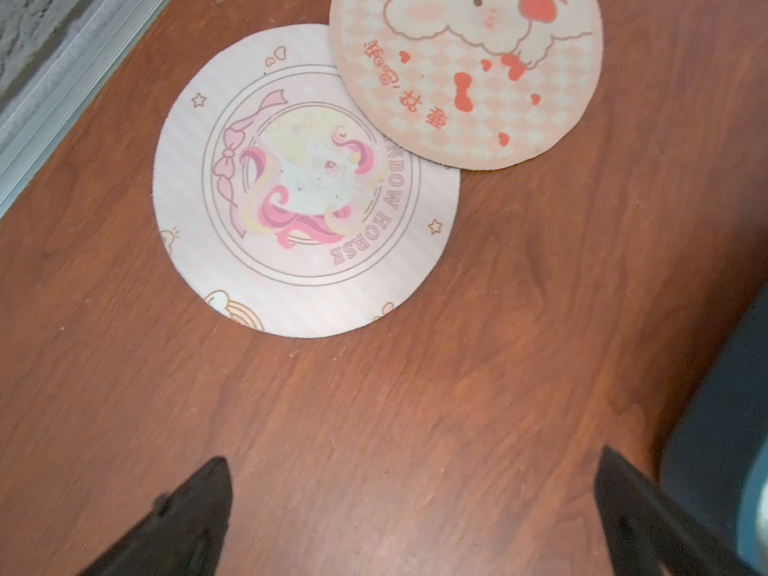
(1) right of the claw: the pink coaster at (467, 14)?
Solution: Yes.
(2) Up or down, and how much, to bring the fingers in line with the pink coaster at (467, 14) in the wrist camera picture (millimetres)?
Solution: 110 mm up.
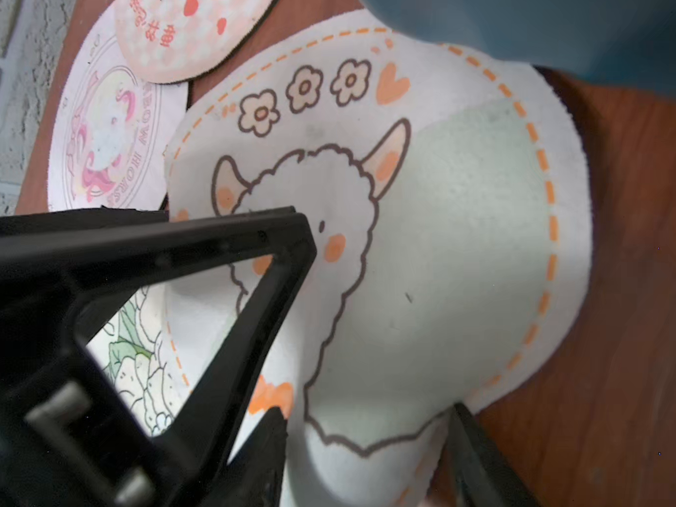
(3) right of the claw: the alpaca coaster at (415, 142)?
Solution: Yes.
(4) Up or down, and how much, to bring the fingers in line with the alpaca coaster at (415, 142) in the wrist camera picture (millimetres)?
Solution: 67 mm up.
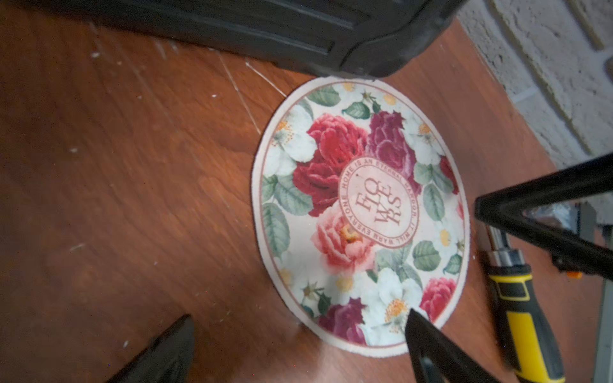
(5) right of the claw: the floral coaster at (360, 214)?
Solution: Yes.
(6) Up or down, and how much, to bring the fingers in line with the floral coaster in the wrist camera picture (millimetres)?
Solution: 13 mm up.
